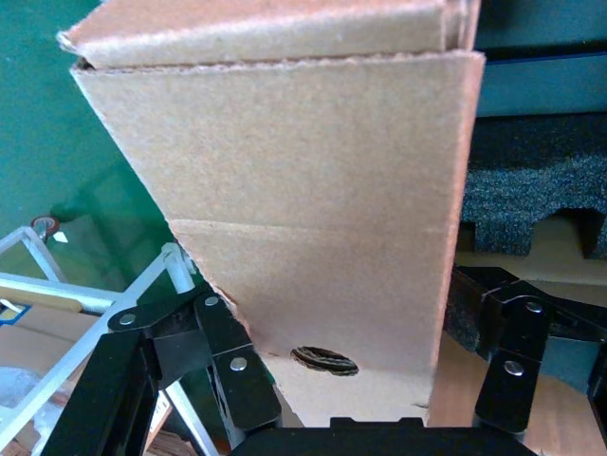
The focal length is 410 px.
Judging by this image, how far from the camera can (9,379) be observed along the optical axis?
2.771ft

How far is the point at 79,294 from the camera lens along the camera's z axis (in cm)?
93.2

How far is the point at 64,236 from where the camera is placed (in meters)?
1.259

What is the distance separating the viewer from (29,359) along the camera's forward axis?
0.870 m

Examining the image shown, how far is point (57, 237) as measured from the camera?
49.85 inches

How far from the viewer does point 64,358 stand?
84.6cm

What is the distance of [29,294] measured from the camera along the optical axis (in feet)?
3.131

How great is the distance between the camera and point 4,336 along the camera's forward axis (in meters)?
0.915
